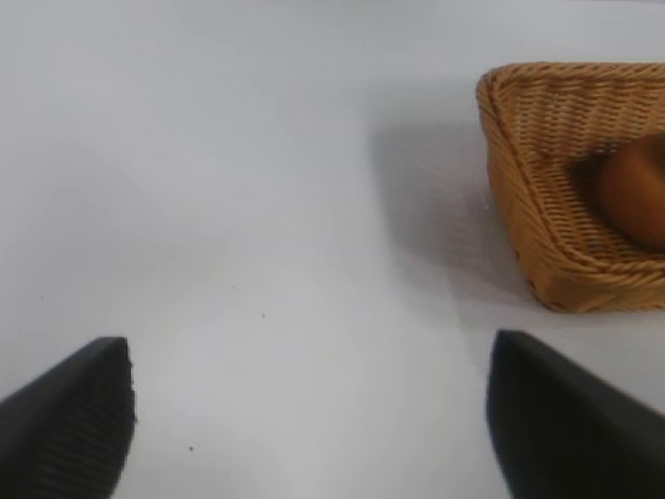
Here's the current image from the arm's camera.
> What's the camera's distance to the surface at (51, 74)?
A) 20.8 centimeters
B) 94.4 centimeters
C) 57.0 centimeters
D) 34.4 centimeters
C
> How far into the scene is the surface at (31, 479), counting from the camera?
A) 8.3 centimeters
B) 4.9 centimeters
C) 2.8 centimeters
A
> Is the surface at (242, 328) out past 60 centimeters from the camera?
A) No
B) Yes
A
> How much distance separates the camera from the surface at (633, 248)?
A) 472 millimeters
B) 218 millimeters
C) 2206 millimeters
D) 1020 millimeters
A
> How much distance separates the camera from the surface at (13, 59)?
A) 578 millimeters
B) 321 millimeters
A
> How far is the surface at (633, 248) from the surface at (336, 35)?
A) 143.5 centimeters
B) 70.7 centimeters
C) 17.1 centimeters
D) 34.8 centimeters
D
